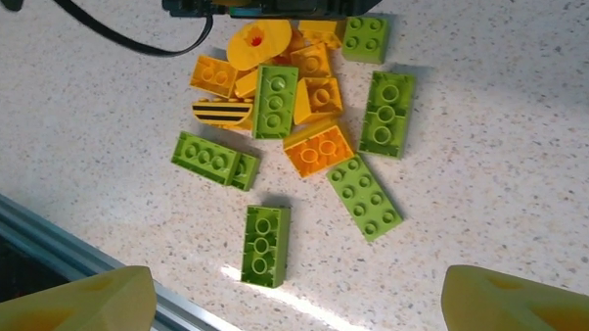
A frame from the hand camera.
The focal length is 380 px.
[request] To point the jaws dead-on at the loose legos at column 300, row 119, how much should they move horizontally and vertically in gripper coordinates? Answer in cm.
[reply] Right 0.5 centimetres; down 5.0 centimetres
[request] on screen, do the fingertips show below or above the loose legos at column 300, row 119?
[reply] Below
